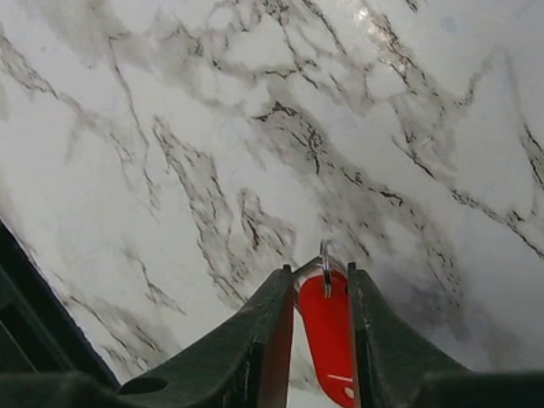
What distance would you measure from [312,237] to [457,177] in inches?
2.01

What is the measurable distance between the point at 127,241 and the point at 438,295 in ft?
0.413

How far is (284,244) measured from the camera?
17.4 cm

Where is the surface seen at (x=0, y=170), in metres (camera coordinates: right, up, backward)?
(-0.120, 0.015, -0.255)

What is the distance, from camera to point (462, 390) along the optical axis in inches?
1.30

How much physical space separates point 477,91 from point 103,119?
13.7 cm

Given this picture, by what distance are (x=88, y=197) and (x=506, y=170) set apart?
0.163 meters

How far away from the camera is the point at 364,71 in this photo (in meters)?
0.142

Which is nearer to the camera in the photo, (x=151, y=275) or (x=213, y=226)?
(x=213, y=226)

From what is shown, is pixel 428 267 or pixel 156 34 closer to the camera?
pixel 428 267

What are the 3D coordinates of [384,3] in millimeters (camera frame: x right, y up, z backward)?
(29, 51, -133)

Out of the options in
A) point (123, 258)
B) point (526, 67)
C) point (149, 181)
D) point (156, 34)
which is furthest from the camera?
point (123, 258)

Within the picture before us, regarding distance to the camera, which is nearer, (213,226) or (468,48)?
(468,48)

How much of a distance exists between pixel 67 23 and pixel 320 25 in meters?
0.104

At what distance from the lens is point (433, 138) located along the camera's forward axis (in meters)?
0.136

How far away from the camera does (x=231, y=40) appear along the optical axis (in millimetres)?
163

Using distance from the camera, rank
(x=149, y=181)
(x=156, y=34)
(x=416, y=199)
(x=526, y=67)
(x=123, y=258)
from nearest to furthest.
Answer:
(x=526, y=67) → (x=416, y=199) → (x=156, y=34) → (x=149, y=181) → (x=123, y=258)

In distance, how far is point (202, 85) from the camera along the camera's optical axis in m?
0.175

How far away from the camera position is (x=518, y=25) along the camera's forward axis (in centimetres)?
11.7

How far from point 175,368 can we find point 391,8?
0.099 metres

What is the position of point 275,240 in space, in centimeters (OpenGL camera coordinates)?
(0.1, -1.2, -17.6)

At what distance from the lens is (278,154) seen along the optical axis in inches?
6.53

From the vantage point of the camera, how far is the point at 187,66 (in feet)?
0.578
